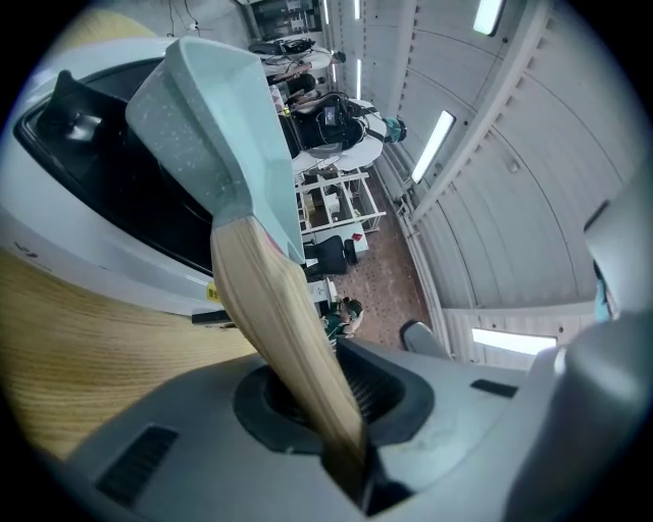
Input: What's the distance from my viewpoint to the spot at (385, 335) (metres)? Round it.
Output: 2.7 m
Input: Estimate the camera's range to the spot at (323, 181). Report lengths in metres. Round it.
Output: 2.8 m
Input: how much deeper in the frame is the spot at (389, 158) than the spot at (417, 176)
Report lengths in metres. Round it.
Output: 0.8 m
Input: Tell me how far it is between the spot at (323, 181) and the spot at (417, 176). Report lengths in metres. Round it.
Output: 1.7 m
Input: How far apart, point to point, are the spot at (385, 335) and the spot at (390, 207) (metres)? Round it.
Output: 2.7 m
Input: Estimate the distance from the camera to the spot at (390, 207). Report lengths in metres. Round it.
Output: 3.3 m
